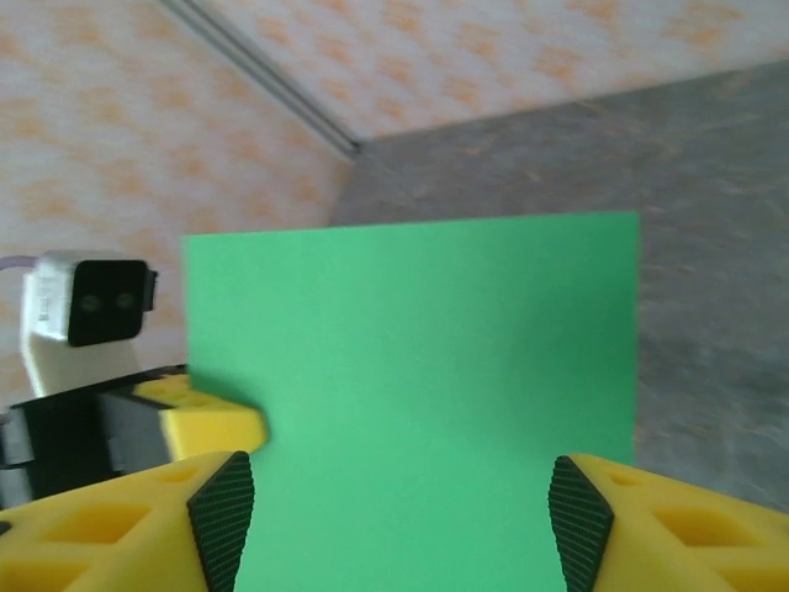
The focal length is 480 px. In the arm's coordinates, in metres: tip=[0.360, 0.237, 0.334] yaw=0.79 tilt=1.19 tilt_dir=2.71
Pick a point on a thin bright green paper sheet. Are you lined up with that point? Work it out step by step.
Thin bright green paper sheet: at (423, 363)
Going straight down, the gripper lands at: (740, 572)
Error right in the picture ≈ -0.027 m
Error up in the picture ≈ 0.049 m
Picture right, in the arm's axes = (cos(yaw), sin(yaw)) = (cos(0.79), sin(0.79)) = (0.704, 0.710)
Picture up, in the arm's axes = (-sin(yaw), cos(yaw)) = (-0.710, 0.704)
Move = error right × picture right + error up × picture up = -0.027 × (0.704, 0.710) + 0.049 × (-0.710, 0.704) = (-0.054, 0.015) m
Goal = tip + move = (0.360, 0.237) + (-0.054, 0.015) = (0.306, 0.252) m
Distance to move = √((-0.054)² + 0.015²) = 0.056 m
Lined up (within 0.02 m)? 0.056 ≥ 0.02, so no
